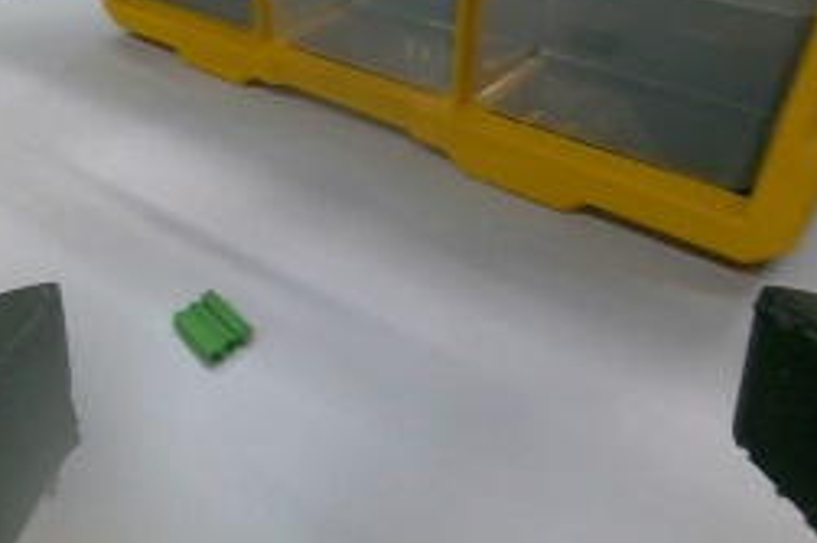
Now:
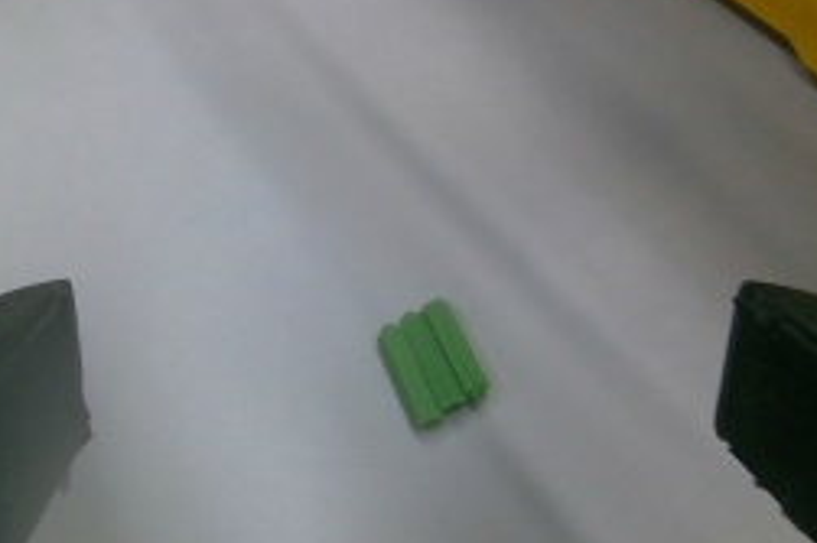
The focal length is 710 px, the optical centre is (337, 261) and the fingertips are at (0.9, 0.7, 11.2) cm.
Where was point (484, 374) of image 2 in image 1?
[249, 325]
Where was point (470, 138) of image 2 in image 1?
[222, 211]
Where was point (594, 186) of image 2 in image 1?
[307, 222]
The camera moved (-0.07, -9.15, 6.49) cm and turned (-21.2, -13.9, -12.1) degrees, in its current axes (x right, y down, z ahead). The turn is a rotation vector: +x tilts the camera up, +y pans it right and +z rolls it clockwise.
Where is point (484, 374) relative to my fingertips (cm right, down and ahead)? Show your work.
In image 1: (249, 325)
Lens distortion: small
Corrected for the turn = (249, 325) rotated by (21.2, 13.9, 12.1) degrees = (440, 55)
Disparity in y = 55 − 374 = -319 px
Pixels from centre = 55 − 261 = -206 px
Depth = (focal length × move down − pixels from centre × move ahead) ÷ disparity = (710 × (-9.15) − (-206) × 6.49) ÷ (-319) = (-6496.5 − (-1336.94)) ÷ (-319) = -5159.56 ÷ (-319) = 16.2 cm
Right of the camera = (x − centre x) × depth ÷ focal length = (484 − 337) × 16.2 ÷ 710 = 3.4 cm
Down from the camera = (y − centre y) × depth ÷ focal length = (374 − 261) × 16.2 ÷ 710 = 2.6 cm
From the fingertips = (right, down, depth) − fingertips = (3.4, 2.6, 16.2) − (0.9, 0.7, 11.2) = (2.5, 1.9, 5.0) cm
Between the fingers? no
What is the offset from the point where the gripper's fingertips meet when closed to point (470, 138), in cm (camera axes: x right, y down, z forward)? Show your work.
In image 1: (222, 211)
Lens distortion: small
Corrected for the turn = (222, 211) rotated by (21.2, 13.9, 12.1) degrees = (438, -78)
Disparity in y = -78 − 138 = -216 px
Pixels from centre = -78 − 261 = -339 px
Depth = (focal length × move down − pixels from centre × move ahead) ÷ disparity = (710 × (-9.15) − (-339) × 6.49) ÷ (-216) = (-6496.5 − (-2200.11)) ÷ (-216) = -4296.39 ÷ (-216) = 19.9 cm
Right of the camera = (x − centre x) × depth ÷ focal length = (470 − 337) × 19.9 ÷ 710 = 3.7 cm
Down from the camera = (y − centre y) × depth ÷ focal length = (138 − 261) × 19.9 ÷ 710 = -3.4 cm
From the fingertips = (right, down, depth) − fingertips = (3.7, -3.4, 19.9) − (0.9, 0.7, 11.2) = (2.8, -4.1, 8.7) cm
Between the fingers? no
